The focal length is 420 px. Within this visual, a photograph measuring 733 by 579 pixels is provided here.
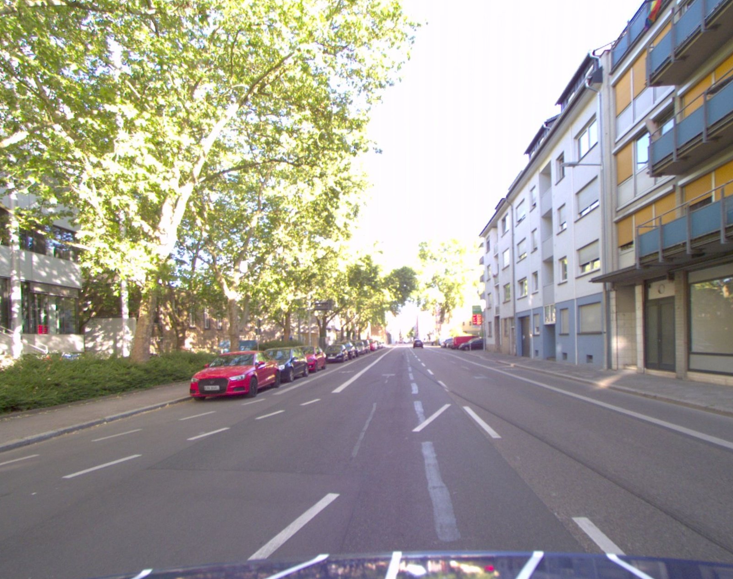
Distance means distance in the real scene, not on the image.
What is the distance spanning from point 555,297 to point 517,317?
28.0ft

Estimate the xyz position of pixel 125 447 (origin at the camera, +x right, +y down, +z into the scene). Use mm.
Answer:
(-4195, 2817, 7396)

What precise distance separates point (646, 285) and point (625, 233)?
2.58 meters

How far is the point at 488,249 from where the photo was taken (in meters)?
43.0

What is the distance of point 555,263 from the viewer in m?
23.3

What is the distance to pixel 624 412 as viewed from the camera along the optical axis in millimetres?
8664

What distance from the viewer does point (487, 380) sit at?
15816mm

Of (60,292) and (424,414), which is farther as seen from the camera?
(60,292)

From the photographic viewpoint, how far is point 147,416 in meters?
10.9

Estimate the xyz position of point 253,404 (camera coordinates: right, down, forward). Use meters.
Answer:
(-3.16, 3.34, 11.94)

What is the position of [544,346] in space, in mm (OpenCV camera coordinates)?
(11297, 3575, 25029)

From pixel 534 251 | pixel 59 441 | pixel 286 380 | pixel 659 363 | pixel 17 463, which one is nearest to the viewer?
pixel 17 463

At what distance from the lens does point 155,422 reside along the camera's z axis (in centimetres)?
986

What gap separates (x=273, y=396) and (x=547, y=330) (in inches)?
733

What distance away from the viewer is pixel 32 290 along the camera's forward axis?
26.2 metres

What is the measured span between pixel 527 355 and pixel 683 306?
17.9m

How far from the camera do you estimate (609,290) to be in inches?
663

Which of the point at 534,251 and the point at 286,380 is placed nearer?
the point at 286,380

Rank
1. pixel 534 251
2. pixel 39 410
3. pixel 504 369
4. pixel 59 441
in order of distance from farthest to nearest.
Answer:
pixel 534 251, pixel 504 369, pixel 39 410, pixel 59 441

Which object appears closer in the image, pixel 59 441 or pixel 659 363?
pixel 59 441

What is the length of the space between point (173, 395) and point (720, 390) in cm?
1638

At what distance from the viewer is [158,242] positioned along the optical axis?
16032mm

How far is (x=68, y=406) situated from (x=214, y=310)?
149 feet
